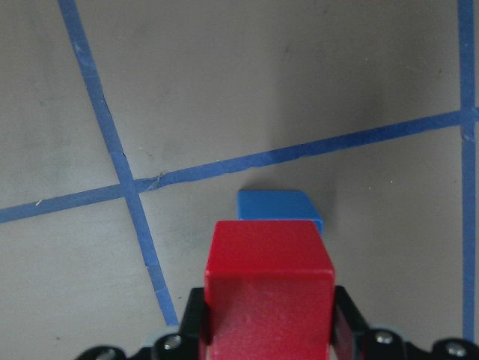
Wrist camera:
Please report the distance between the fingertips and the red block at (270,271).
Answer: Looks like 0.038 m.
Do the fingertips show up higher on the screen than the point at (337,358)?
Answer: Yes.
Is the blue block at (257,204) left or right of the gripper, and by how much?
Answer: It comes to 0.002 m to the left.
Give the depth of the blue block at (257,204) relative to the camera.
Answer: It's 0.221 m away.
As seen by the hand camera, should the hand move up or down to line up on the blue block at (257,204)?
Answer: Up, in the camera frame.
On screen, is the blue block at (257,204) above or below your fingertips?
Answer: In the frame, the blue block at (257,204) is above the fingertips.
